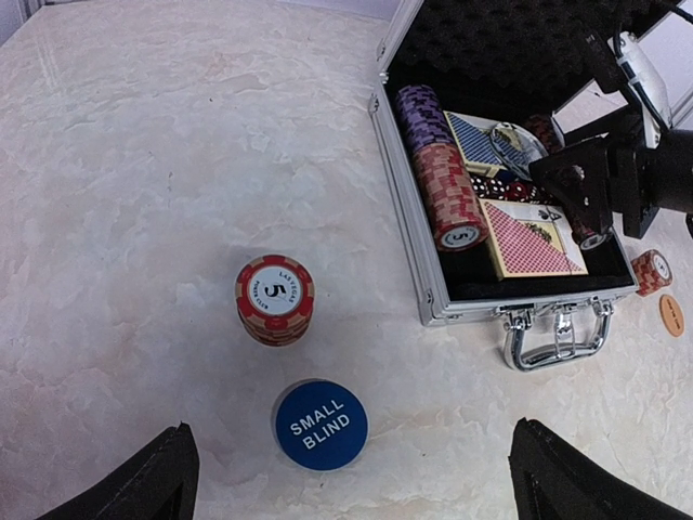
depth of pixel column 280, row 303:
7.2 in.
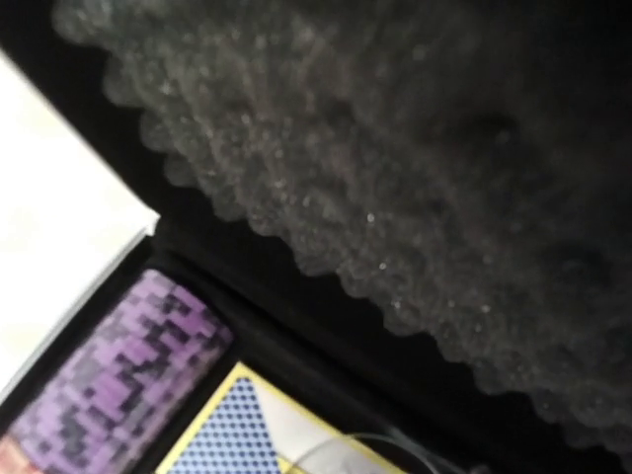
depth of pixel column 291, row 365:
6.2 in.
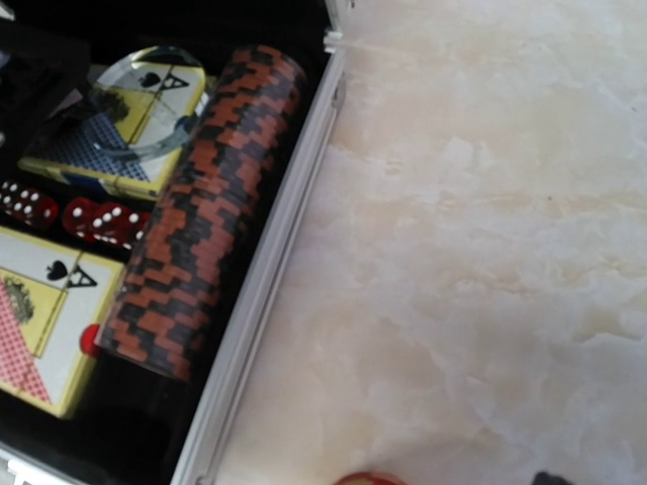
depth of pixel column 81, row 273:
7.8 in.
